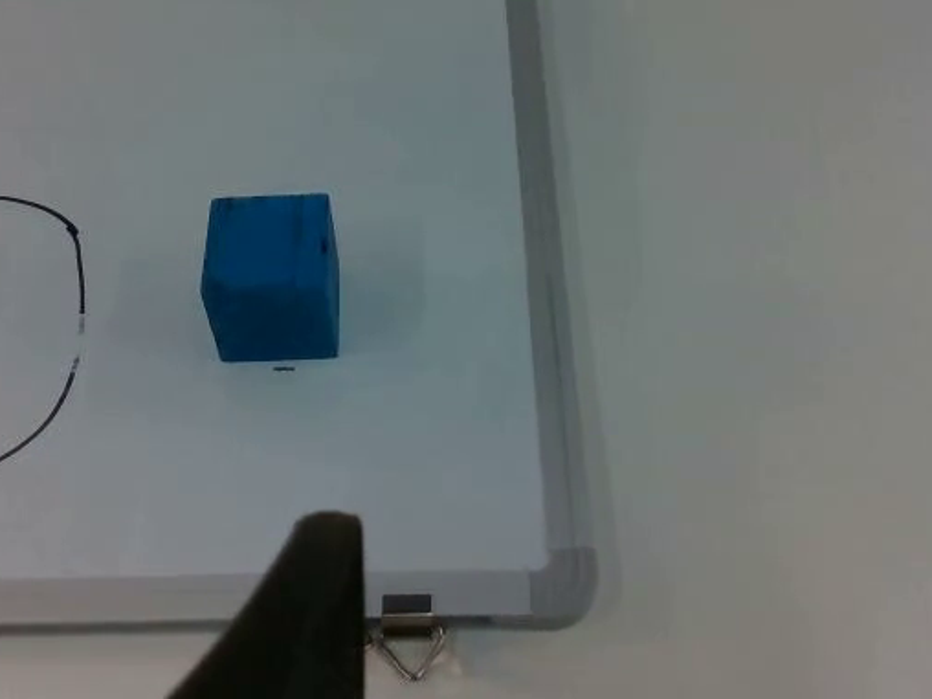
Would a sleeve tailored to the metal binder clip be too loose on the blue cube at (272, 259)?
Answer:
no
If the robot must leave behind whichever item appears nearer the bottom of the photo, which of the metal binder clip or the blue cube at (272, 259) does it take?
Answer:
the blue cube
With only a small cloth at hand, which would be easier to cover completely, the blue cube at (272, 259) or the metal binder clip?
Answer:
the metal binder clip
